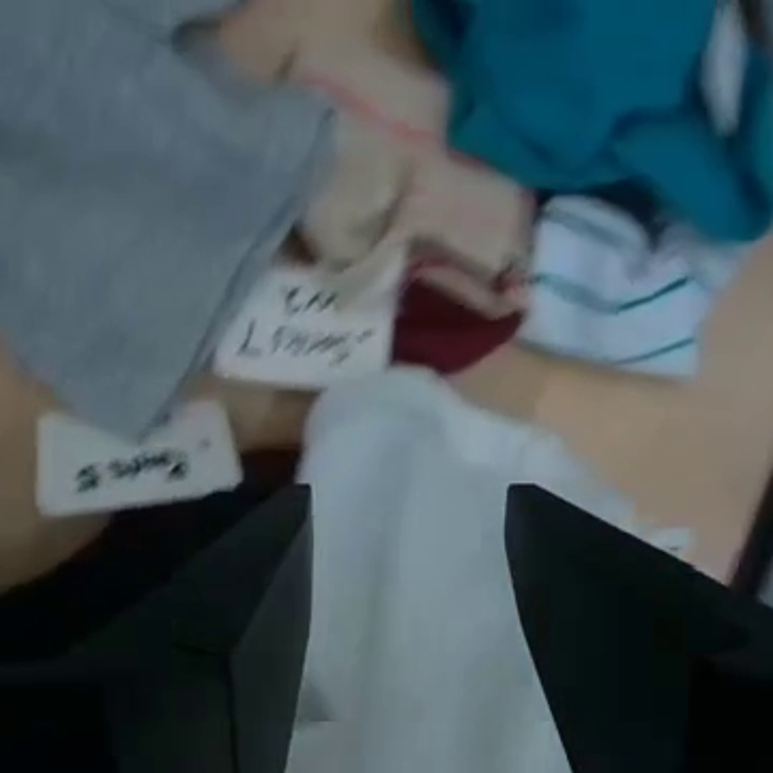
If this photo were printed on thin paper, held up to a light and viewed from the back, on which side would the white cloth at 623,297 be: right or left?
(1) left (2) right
(1)
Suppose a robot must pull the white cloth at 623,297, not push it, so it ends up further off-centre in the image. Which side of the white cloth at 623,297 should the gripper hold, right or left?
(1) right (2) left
(1)
